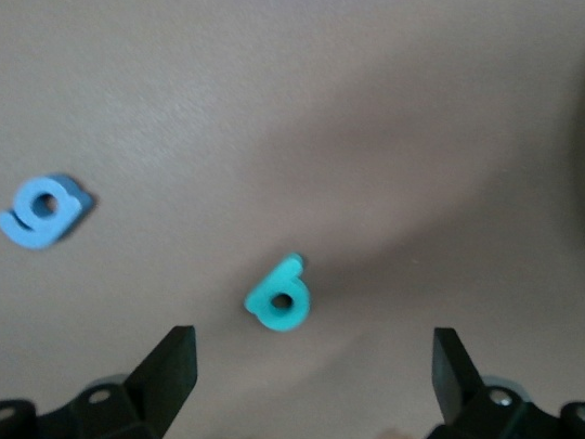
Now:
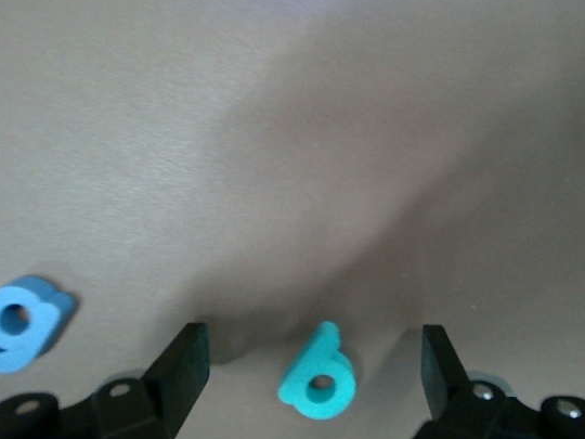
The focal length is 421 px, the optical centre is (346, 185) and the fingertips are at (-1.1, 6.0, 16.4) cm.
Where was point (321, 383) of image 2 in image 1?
[282, 300]
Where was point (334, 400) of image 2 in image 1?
[290, 316]
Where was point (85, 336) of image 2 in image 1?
[98, 232]
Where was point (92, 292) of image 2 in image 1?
[109, 196]
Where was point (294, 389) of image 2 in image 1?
[258, 301]
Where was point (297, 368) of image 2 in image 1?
[263, 284]
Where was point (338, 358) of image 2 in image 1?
[298, 283]
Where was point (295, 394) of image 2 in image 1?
[258, 305]
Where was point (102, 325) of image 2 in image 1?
[113, 225]
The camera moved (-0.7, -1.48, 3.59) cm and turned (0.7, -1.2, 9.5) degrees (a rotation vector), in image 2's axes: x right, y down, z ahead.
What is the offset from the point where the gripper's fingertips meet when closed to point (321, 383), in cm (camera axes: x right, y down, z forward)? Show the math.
Same point in image 1: (282, 300)
Lens distortion: small
Without the rotation = (282, 300) rotated by (-0.7, 1.2, -9.5) degrees = (311, 314)
Shift in y = 314 − 383 = -69 px
Pixels from centre = 314 − 185 = 129 px
Depth = (focal length × move down − pixels from centre × move ahead) ÷ shift = (421 × (-1.48) − 129 × 3.59) ÷ (-69) = (-623.08 − 463.11) ÷ (-69) = -1086.19 ÷ (-69) = 15.7 cm
Right of the camera = (x − centre x) × depth ÷ focal length = (321 − 346) × 15.7 ÷ 421 = -0.9 cm
Down from the camera = (y − centre y) × depth ÷ focal length = (383 − 185) × 15.7 ÷ 421 = 7.4 cm
Offset = (right, down, depth) − fingertips = (-0.9, 7.4, 15.7) − (-1.1, 6.0, 16.4) = (0.2, 1.4, -0.7) cm
Between the fingers? maybe
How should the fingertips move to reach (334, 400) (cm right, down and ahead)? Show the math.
Same point in image 1: (290, 316)
Lens distortion: small
Without the rotation = (290, 316) rotated by (-0.7, 1.2, -9.5) degrees = (322, 328)
Shift in y = 328 − 400 = -72 px
Pixels from centre = 328 − 185 = 143 px
Depth = (focal length × move down − pixels from centre × move ahead) ÷ shift = (421 × (-1.48) − 143 × 3.59) ÷ (-72) = (-623.08 − 513.37) ÷ (-72) = -1136.45 ÷ (-72) = 15.8 cm
Right of the camera = (x − centre x) × depth ÷ focal length = (334 − 346) × 15.8 ÷ 421 = -0.5 cm
Down from the camera = (y − centre y) × depth ÷ focal length = (400 − 185) × 15.8 ÷ 421 = 8.1 cm
Offset = (right, down, depth) − fingertips = (-0.5, 8.1, 15.8) − (-1.1, 6.0, 16.4) = (0.6, 2.1, -0.6) cm
Between the fingers? no
